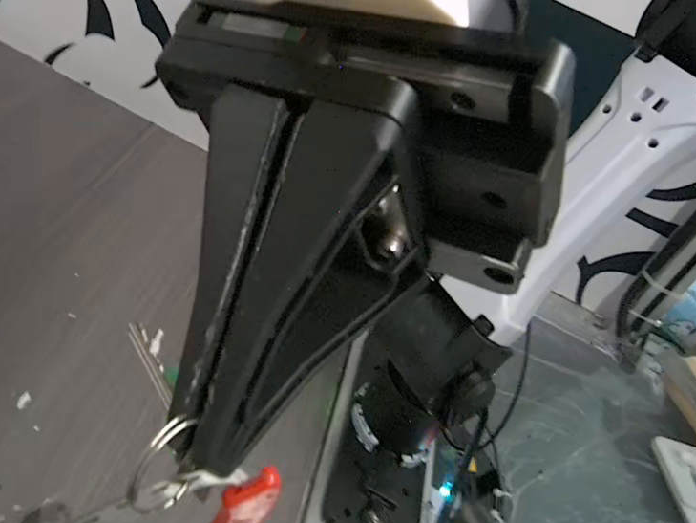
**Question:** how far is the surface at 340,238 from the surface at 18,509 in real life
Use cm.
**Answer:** About 35.4 centimeters apart.

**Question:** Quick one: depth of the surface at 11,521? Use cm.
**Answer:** That's 38.2 centimeters.

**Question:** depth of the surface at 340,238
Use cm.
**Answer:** That's 13.8 centimeters.

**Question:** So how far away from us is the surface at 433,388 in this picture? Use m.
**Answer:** The depth is 0.472 meters.

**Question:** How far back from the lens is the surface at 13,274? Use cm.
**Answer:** 49.9 centimeters.

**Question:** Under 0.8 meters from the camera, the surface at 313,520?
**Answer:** yep

